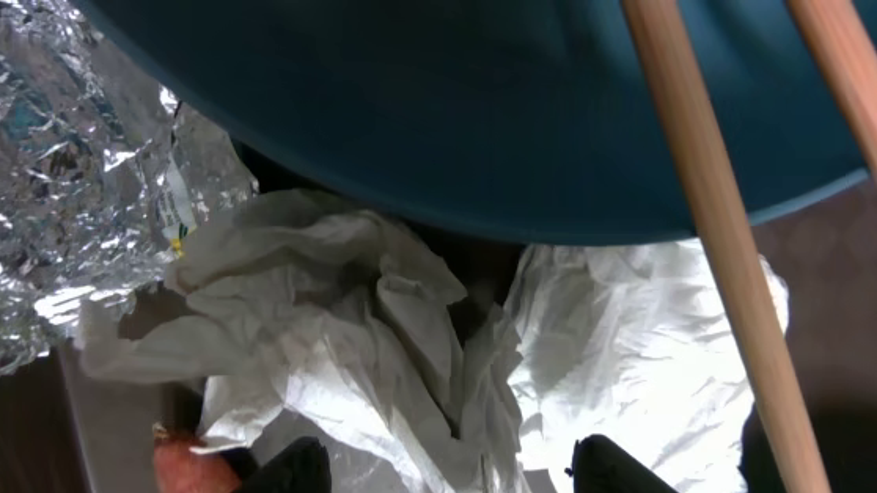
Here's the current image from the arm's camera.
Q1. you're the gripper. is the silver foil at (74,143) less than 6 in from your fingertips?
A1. Yes

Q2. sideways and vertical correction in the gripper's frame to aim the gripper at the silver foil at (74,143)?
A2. 3.0 in left, then 2.0 in up

